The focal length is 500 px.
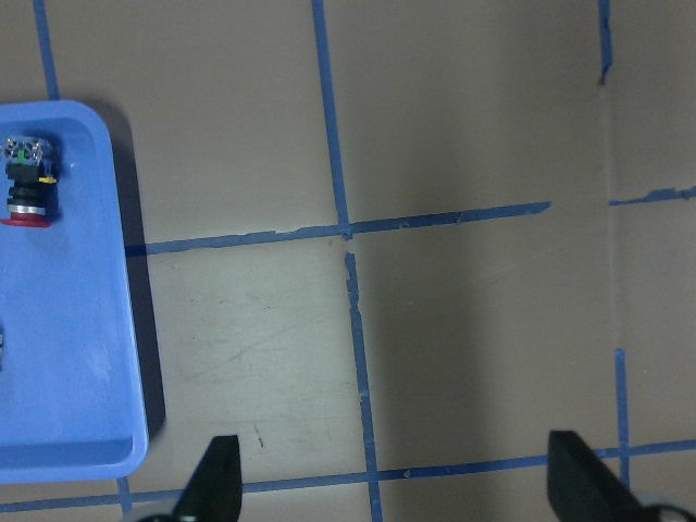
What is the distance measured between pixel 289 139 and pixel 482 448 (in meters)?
0.33

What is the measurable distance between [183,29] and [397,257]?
0.851ft

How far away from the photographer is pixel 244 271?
443mm

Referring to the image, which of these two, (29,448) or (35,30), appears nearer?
(35,30)

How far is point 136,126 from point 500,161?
0.31m

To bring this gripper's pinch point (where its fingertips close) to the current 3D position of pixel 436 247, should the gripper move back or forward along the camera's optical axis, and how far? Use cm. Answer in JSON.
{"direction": "forward", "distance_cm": 27.9}

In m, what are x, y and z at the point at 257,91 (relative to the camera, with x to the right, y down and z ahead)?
(-0.080, -0.140, 0.419)

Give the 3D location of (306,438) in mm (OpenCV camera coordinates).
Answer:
(-43, 166, 468)

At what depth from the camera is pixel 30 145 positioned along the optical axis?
16.30 inches

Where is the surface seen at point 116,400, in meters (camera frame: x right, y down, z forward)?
(-0.215, 0.128, 0.458)

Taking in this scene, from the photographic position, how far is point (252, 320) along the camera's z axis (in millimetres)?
450

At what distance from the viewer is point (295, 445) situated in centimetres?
46.9

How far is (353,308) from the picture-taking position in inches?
17.67

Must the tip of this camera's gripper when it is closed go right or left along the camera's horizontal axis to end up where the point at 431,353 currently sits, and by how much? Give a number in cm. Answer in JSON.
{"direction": "right", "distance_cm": 5.9}

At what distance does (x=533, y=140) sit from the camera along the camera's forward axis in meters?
0.43

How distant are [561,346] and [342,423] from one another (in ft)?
0.70

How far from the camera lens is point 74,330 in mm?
448

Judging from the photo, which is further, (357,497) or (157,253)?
(357,497)

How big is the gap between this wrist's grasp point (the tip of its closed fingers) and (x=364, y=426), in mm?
321

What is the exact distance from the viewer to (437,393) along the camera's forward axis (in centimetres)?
46.1

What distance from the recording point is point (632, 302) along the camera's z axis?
0.45 meters

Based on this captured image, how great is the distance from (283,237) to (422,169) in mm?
134

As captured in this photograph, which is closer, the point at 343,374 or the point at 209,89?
the point at 209,89

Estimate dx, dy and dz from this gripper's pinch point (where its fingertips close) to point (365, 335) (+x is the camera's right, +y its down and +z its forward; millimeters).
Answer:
(0, 9, 292)

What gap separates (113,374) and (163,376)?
4.4 centimetres
